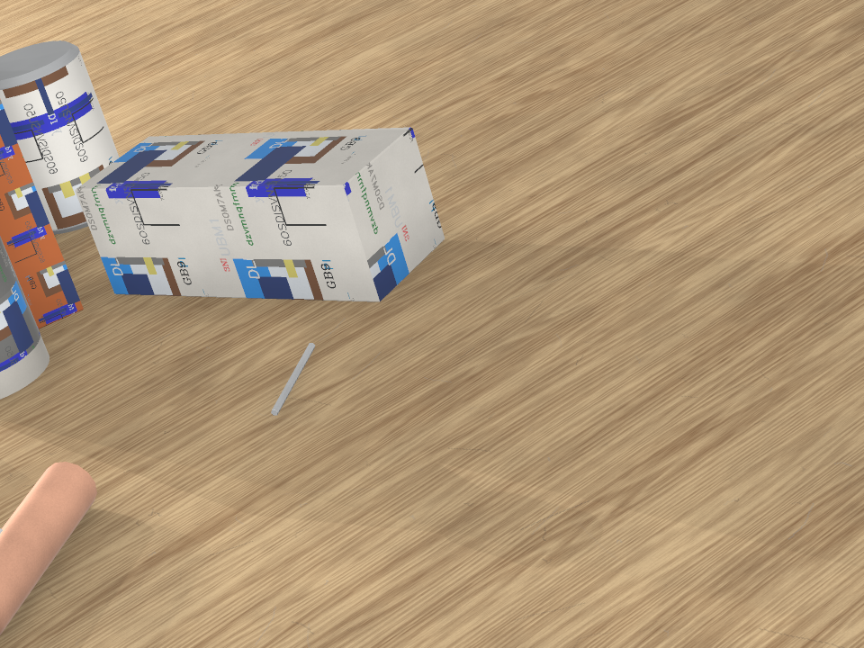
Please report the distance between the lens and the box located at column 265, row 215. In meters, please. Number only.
0.996
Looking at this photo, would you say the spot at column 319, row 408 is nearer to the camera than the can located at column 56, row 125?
yes
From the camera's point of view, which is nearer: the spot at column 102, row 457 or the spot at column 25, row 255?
spot at column 102, row 457
